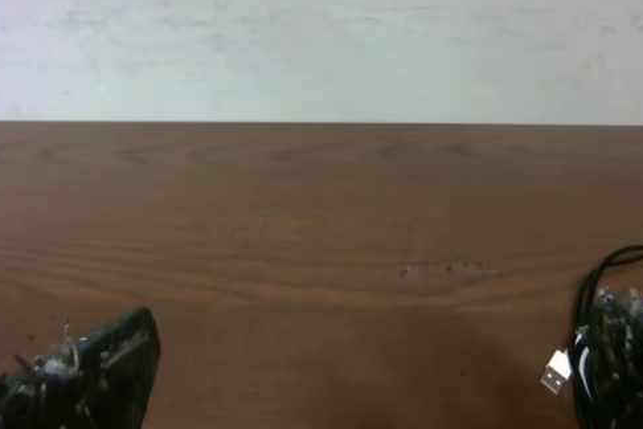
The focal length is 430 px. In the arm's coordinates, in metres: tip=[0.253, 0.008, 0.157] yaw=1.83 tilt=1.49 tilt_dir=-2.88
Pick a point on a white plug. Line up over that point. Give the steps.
White plug: pixel (557, 372)
Going straight down, the gripper lands: below the image
Error right in the image ≈ 0.122 m
Error up in the image ≈ 0.116 m
Image right, in the arm's axes = (cos(yaw), sin(yaw)) = (cos(1.83), sin(1.83)) = (-0.256, 0.967)
Image up, in the arm's axes = (-sin(yaw), cos(yaw)) = (-0.967, -0.256)
Move = error right × image right + error up × image up = 0.122 × (-0.256, 0.967) + 0.116 × (-0.967, -0.256) = (-0.143, 0.088) m
Goal = tip + move = (0.253, 0.008) + (-0.143, 0.088) = (0.110, 0.096) m
Length of the move = √((-0.143)² + 0.088²) = 0.168 m
Lined up already (within 0.02 m)? 0.168 ≥ 0.02, so no
